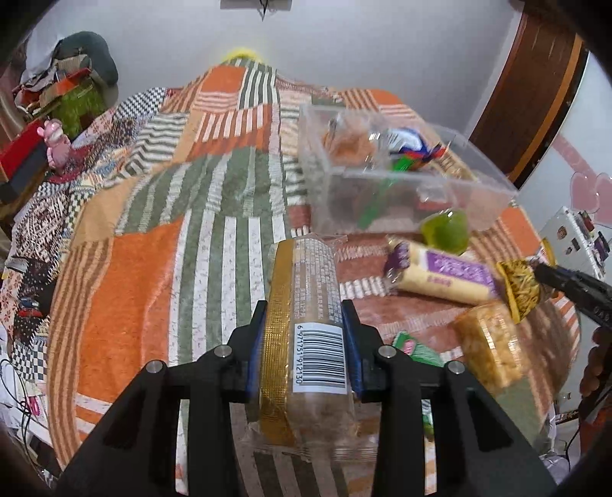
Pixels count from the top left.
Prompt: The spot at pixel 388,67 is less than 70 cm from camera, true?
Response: No

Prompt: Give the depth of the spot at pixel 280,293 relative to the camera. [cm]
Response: 11.0

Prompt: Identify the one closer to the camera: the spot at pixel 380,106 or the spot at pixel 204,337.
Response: spot at pixel 204,337

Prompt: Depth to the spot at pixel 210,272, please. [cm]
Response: 18.9

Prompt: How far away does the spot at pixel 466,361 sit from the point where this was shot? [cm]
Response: 14.0

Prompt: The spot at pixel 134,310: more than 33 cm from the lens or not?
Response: No

